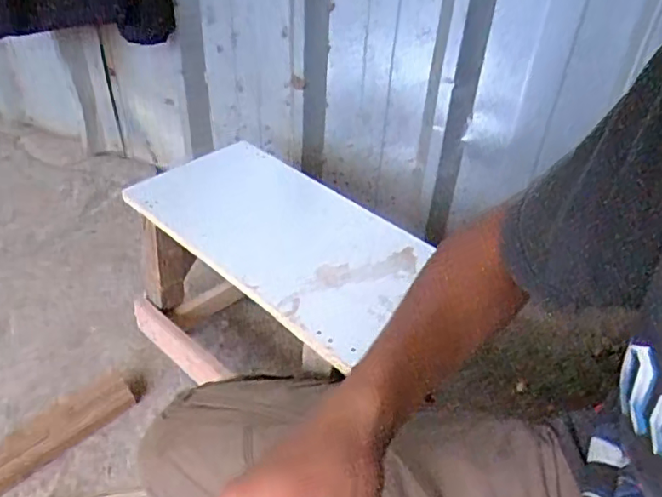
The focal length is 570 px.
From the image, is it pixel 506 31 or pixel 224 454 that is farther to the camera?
pixel 506 31

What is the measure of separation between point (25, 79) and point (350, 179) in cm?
74.2

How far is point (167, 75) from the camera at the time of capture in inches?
44.60

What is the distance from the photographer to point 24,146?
143.9cm

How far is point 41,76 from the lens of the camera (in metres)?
1.165

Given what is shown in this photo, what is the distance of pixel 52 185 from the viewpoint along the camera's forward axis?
4.205 feet

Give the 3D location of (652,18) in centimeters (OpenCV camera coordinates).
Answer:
(41.2, -29.5, 73.4)

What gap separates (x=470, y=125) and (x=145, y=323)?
59.3 cm

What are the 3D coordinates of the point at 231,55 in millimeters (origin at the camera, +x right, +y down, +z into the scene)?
(-183, -356, 1059)

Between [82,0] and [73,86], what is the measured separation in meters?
0.283

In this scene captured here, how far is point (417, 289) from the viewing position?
45.0cm

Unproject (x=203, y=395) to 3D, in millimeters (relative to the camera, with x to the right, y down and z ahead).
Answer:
(-124, 143, 558)

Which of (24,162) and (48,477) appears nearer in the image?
(48,477)

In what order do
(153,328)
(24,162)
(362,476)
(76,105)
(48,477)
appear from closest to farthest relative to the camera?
(362,476)
(48,477)
(153,328)
(76,105)
(24,162)

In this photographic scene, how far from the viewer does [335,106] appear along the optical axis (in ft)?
3.364

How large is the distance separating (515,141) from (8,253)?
936 mm

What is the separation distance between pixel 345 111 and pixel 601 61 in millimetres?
420

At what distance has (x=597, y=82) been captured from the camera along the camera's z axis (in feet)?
2.622

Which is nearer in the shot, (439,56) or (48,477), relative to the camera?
(48,477)

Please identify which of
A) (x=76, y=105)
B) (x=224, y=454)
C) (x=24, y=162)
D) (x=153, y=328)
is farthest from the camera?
(x=24, y=162)

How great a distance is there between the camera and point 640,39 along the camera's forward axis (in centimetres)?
75.1

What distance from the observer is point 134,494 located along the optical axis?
74.0cm

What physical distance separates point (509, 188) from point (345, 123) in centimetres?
30.9
